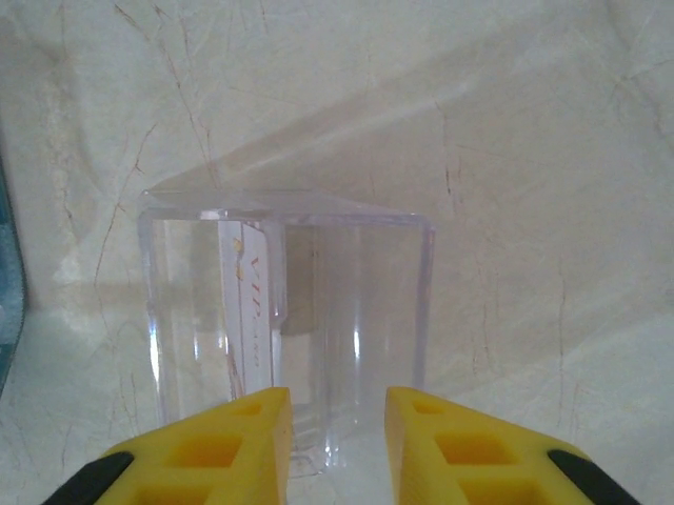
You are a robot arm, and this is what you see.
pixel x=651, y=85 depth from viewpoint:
0.145 m
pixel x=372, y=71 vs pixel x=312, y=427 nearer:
Pixel x=372, y=71
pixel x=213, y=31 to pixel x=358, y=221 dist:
0.078 m
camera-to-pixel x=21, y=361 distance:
0.150 m
